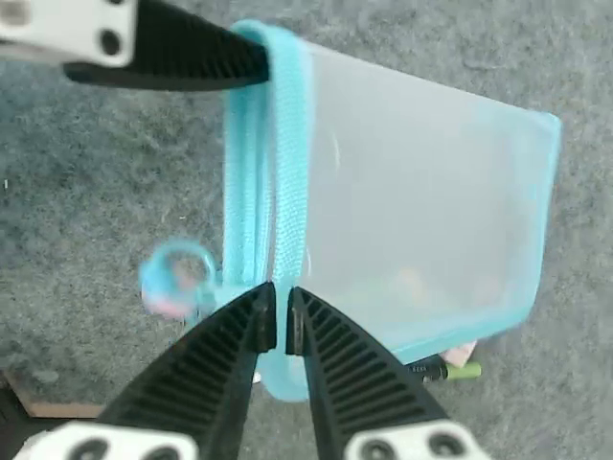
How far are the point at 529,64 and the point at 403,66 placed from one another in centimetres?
8.5

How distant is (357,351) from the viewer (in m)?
0.10

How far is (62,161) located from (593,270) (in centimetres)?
34.5

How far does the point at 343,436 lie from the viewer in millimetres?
78

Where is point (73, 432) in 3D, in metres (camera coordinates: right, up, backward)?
(-0.041, -0.034, -0.073)

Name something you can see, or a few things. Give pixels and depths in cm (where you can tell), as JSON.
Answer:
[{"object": "green pen", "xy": [450, 369], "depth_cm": 28.9}, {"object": "teal ring", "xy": [150, 279]}, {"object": "pouch", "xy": [412, 192], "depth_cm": 22.0}]

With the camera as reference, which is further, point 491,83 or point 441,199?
point 491,83

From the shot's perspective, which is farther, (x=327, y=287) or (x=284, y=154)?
(x=327, y=287)

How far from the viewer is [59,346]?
0.24m

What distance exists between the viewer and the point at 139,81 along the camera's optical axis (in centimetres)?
12.1

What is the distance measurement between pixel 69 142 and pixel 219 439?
20.7 cm

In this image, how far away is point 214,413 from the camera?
0.08 meters

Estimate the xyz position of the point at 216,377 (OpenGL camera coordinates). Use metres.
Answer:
(-0.021, -0.032, -0.093)

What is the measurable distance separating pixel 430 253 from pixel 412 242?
1.5cm

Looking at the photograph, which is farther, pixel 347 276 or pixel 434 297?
pixel 434 297

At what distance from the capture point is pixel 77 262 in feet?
0.78

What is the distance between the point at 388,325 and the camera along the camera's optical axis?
22.9cm

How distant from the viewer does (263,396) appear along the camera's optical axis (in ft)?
0.88
